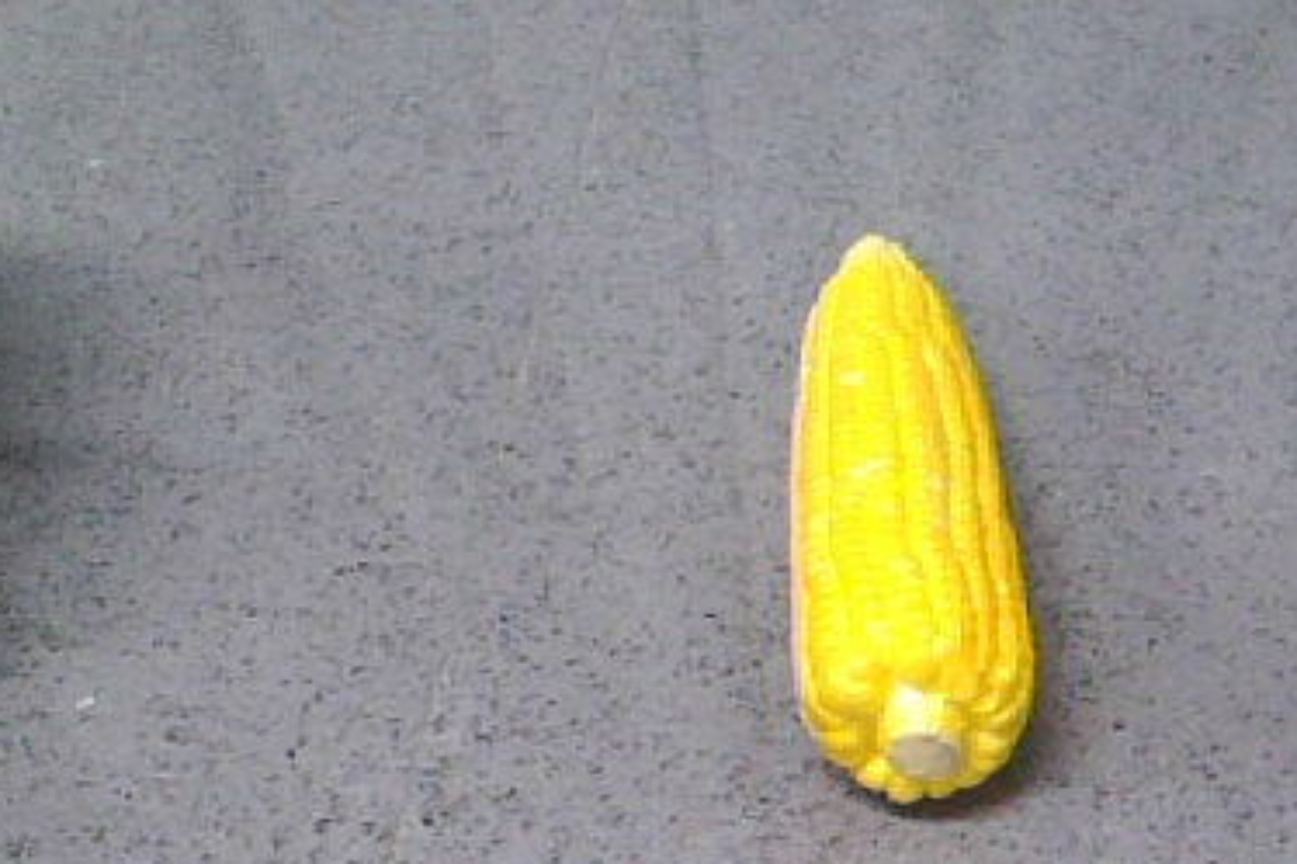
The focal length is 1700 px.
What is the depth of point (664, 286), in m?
0.498
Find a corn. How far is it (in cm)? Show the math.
Position in the image: (913, 525)
Endpoints: (792, 520), (1010, 520)
Span in pixels = 1010 - 792 = 218 px
True span ≈ 4.7 cm
Distance = focal length · true span / span in pixels = 1700 · 4.7 / 218 = 36.7 cm
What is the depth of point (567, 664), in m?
0.397
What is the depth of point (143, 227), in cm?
52.6
